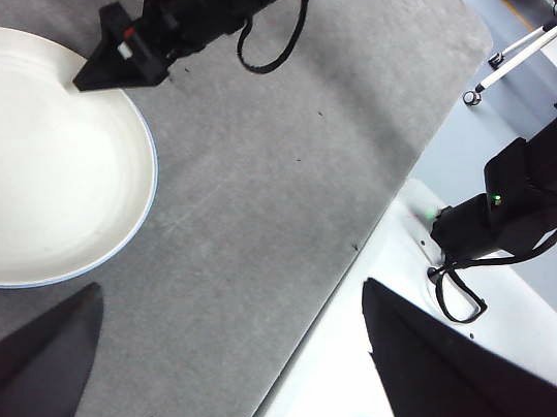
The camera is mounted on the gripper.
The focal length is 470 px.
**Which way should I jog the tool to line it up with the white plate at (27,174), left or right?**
Left.

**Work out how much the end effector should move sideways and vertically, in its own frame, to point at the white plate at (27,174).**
0.150m left and 0.044m down.

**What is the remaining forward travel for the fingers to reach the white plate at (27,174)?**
0.214m.

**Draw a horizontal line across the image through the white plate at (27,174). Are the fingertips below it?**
Yes.

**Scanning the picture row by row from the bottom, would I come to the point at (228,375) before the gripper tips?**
Yes.

